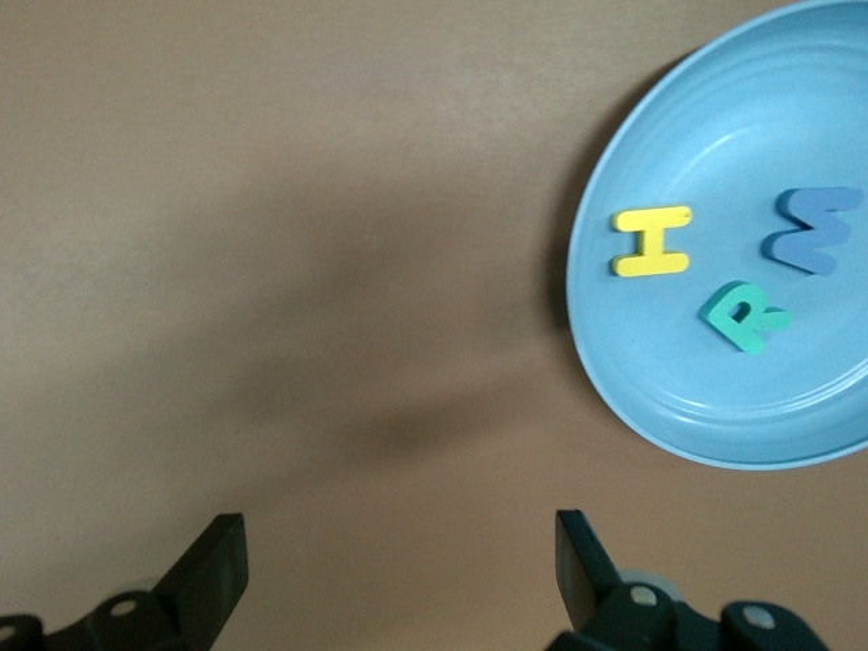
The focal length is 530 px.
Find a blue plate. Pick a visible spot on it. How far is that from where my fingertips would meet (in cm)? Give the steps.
Where the fingertips would meet: pixel (402, 518), depth ≈ 16.4 cm
Blue plate: pixel (651, 408), depth ≈ 24.9 cm
Ahead = object depth − fingertip depth = 24.9 − 16.4 = 8.5 cm
Right of the fingertips ≈ 11.3 cm
Down from the fingertips ≈ -2.1 cm
Total distance = √(ahead² + right² + down²) = √(8.5² + 11.3² + (-2.1)²) = 14.3 cm
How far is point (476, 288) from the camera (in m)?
0.245
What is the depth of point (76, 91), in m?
0.218
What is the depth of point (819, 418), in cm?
25.0
